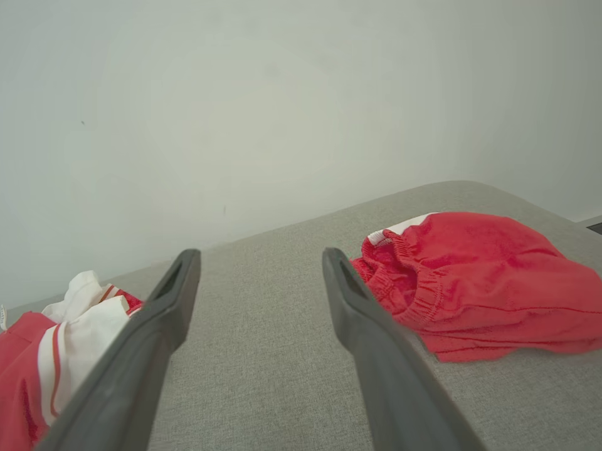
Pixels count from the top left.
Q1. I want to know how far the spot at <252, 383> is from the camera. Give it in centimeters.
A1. Around 25.0 centimeters.

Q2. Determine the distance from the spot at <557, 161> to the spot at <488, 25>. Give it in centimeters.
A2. Around 35.1 centimeters.

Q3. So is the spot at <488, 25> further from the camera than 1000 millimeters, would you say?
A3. No.

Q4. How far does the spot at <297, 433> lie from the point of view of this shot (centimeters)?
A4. Around 21.5 centimeters.

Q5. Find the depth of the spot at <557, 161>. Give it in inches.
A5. Around 28.4 inches.

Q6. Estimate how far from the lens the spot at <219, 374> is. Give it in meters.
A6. Around 0.263 meters.

